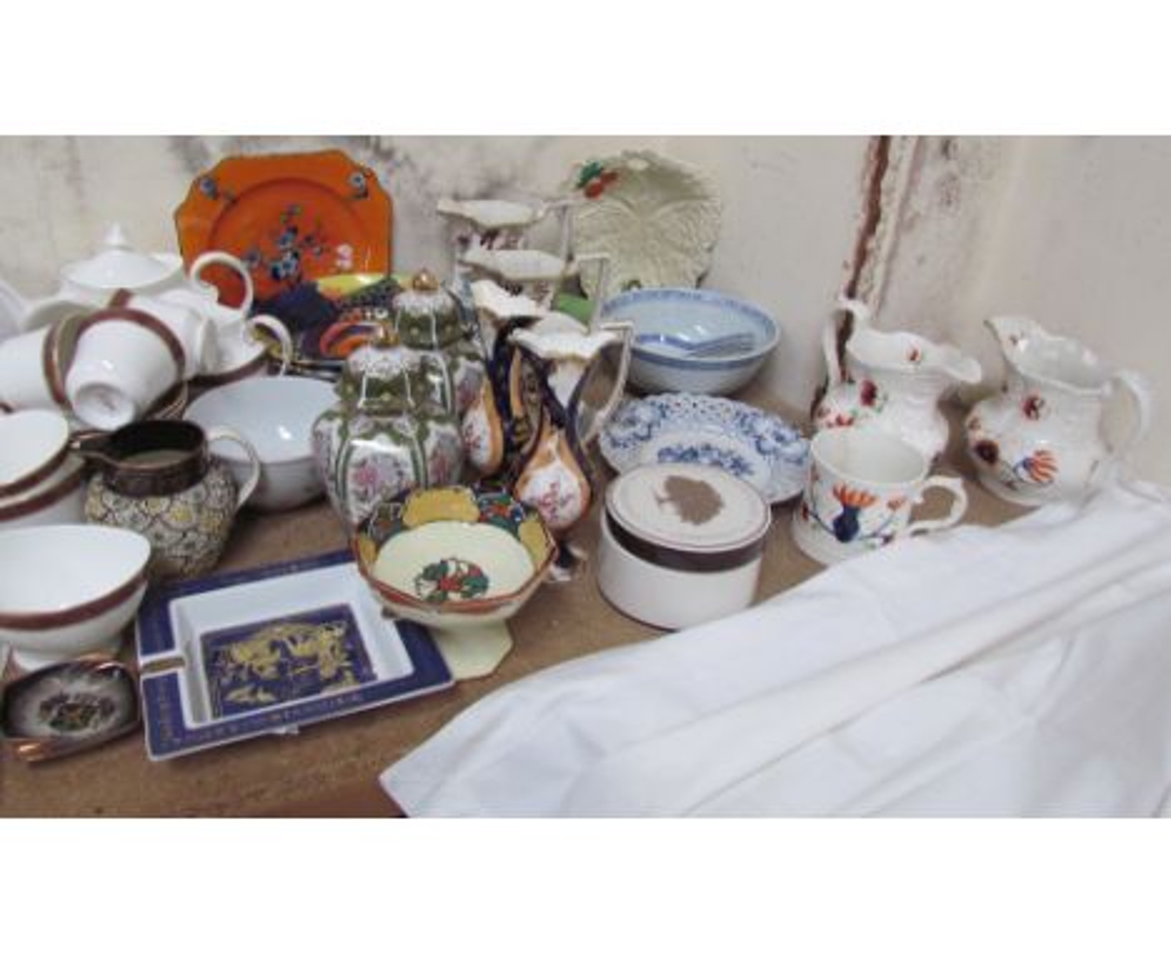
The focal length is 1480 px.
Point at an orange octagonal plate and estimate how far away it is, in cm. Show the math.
Position in the image: (286, 221)
Endpoints: (176, 223), (389, 216)
Span in the image = sqrt((389 - 176)^2 + (223 - 216)^2) = 213 px
Real span ≈ 21.7 cm
Distance from the camera = focal length * real span / span in the image = 1480 * 21.7 / 213 = 150.8 cm
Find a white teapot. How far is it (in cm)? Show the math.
Position in the image: (116, 279)
Endpoints: (8, 304), (236, 259)
Span in the image = sqrt((236 - 8)^2 + (304 - 259)^2) = 232 px
Real span ≈ 19.9 cm
Distance from the camera = focal length * real span / span in the image = 1480 * 19.9 / 232 = 126.9 cm
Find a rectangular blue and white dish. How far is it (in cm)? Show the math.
Position in the image: (271, 654)
Endpoints: (141, 669), (429, 634)
Span in the image = sqrt((429 - 141)^2 + (669 - 634)^2) = 290 px
Real span ≈ 21.5 cm
Distance from the camera = focal length * real span / span in the image = 1480 * 21.5 / 290 = 109.7 cm
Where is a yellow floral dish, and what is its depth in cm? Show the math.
Position in the image: (456, 569)
Endpoints: (374, 511), (519, 609)
Span in the image = sqrt((519 - 374)^2 + (609 - 511)^2) = 175 px
Real span ≈ 13.4 cm
Distance from the camera = focal length * real span / span in the image = 1480 * 13.4 / 175 = 113.3 cm
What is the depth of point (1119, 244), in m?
1.379
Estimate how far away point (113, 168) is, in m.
1.414
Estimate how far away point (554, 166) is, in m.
1.629
